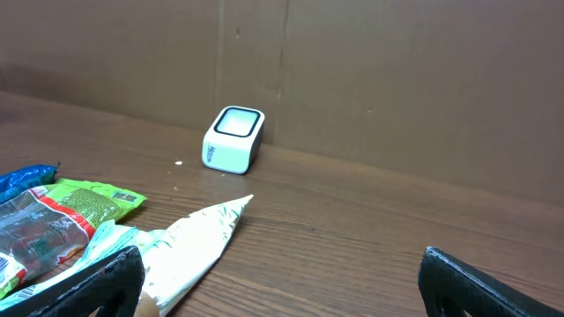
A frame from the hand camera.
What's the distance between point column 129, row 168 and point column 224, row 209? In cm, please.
approx 24.1 centimetres

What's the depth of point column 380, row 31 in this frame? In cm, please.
I'd estimate 53.2 centimetres.

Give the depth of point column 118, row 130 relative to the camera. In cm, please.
Somewhere near 63.9 centimetres.

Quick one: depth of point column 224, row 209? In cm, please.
Close to 35.5 centimetres.

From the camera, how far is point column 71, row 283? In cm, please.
The depth is 6.7 centimetres.

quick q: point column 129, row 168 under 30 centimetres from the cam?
Nope

